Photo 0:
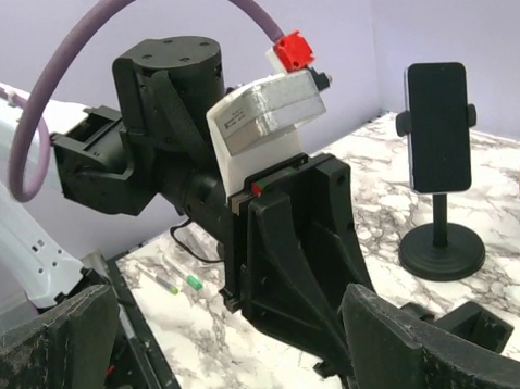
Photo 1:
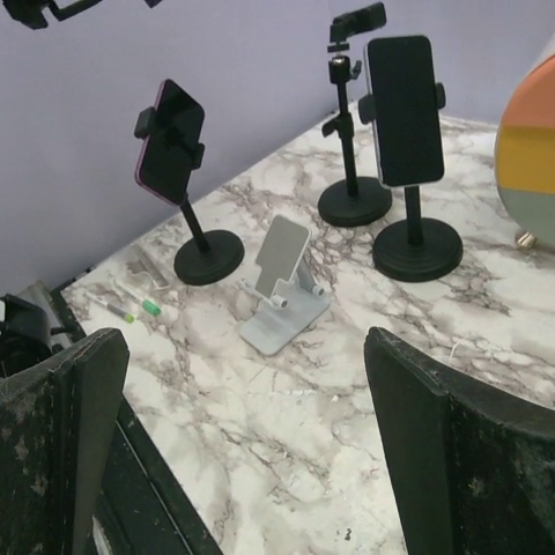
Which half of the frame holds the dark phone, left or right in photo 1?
Right.
